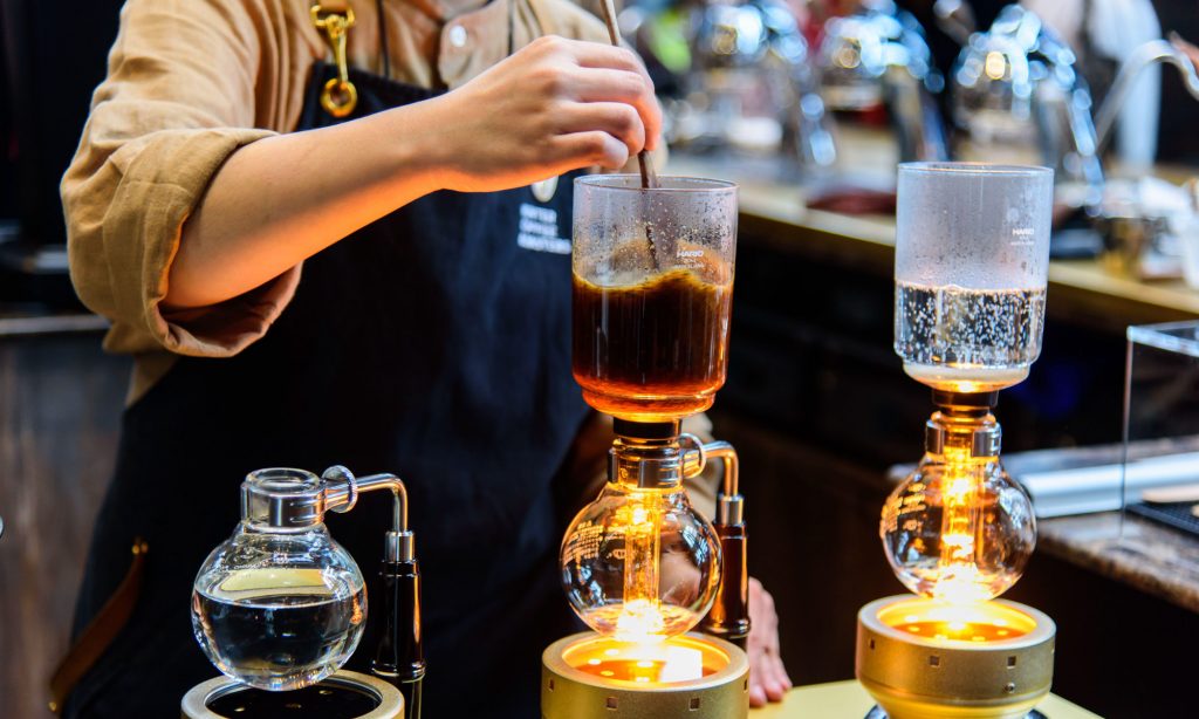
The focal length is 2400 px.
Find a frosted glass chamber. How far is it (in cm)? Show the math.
Pixel: (971, 271)
Edges: (964, 391), (977, 165)
Span in pixels = √((977 − 964)² + (391 − 165)²) = 226 px
Actual span ≈ 12.0 cm
Distance from the camera = focal length × actual span ÷ span in pixels = 2400 × 12.0 ÷ 226 = 127.4 cm
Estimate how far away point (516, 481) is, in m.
1.557
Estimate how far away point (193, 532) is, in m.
1.506
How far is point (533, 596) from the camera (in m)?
1.601
